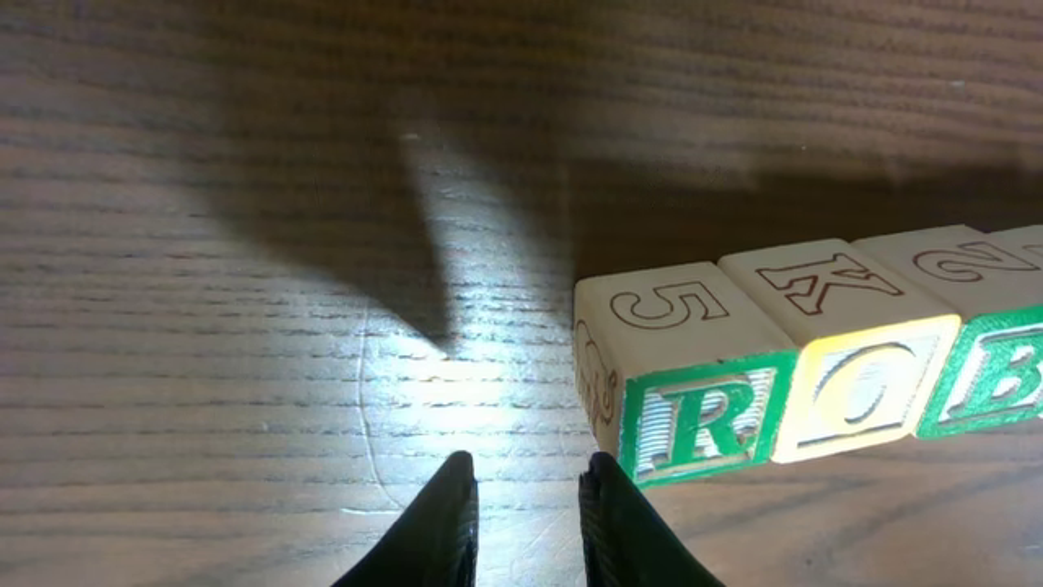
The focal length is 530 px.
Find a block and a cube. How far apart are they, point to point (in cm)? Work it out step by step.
Block: pixel (871, 328), depth ≈ 8.5 cm
Cube: pixel (962, 263), depth ≈ 10.1 cm
Gap in the image plane ≈ 3.0 cm
Depth gap = 10.1 - 8.5 = 1.6 cm
Straight-line distance = √(gap in the image plane² + depth gap²) = √(3.0² + 1.6²) = 3.4 cm
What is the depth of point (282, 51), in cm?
7.6
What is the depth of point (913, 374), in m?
0.090
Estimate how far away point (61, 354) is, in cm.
9.4
